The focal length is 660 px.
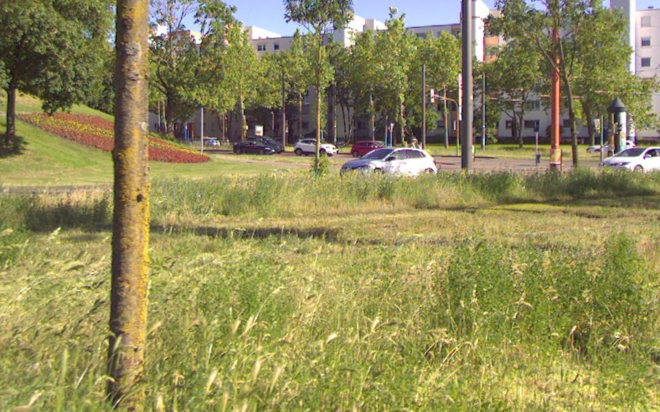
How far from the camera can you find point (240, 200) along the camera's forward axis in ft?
38.0

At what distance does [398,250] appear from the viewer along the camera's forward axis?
766cm

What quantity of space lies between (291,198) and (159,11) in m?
37.2

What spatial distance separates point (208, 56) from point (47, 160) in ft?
57.8

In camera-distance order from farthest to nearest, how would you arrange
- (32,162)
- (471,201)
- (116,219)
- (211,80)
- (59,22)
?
(211,80)
(32,162)
(59,22)
(471,201)
(116,219)

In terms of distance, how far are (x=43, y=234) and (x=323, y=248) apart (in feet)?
11.3

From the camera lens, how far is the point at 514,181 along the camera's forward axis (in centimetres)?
1574

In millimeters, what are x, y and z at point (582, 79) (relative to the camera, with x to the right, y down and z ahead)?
(27442, -13446, 74645)

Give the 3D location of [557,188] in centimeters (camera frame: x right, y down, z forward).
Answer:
(530, -42, 1620)

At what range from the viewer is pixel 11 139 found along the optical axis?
2676 centimetres

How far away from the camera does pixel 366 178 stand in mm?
14821

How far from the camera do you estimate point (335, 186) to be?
43.2 ft

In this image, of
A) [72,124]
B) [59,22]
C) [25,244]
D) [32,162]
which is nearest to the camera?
[25,244]

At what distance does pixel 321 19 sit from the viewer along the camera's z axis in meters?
16.7

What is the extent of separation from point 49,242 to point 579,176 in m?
13.8

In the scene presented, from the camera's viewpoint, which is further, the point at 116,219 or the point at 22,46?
the point at 22,46

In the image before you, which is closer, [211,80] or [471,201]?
[471,201]

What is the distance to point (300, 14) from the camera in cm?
1648

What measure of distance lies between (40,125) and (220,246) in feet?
87.1

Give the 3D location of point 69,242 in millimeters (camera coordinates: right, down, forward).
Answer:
(-2957, 397, 7333)

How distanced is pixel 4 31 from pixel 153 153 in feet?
29.9

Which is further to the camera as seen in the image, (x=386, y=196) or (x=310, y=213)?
(x=386, y=196)

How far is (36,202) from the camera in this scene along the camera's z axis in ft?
31.8
